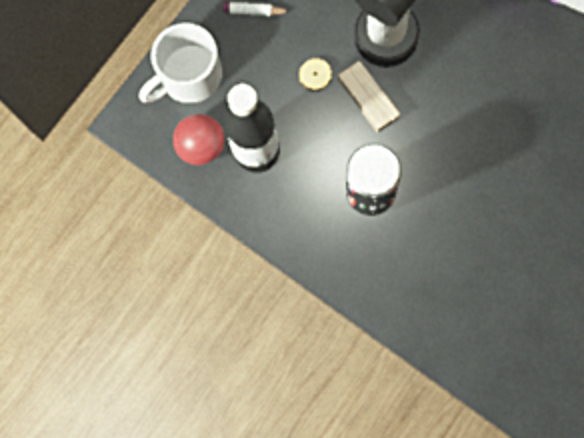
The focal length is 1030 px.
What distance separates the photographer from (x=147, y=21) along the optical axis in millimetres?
2190

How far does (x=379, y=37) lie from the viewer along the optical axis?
1342 millimetres

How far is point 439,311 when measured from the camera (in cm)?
133.1

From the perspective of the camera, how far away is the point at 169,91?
1.385 m

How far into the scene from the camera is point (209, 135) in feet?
4.351

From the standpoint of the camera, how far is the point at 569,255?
133.8cm

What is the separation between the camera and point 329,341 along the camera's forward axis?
6.690 ft

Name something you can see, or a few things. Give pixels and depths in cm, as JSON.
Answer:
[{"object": "ball", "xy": [199, 139], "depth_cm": 132.2}, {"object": "can", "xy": [373, 179], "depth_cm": 124.4}, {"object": "mug", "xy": [185, 63], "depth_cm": 140.9}]

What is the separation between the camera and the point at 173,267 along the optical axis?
208.1 centimetres
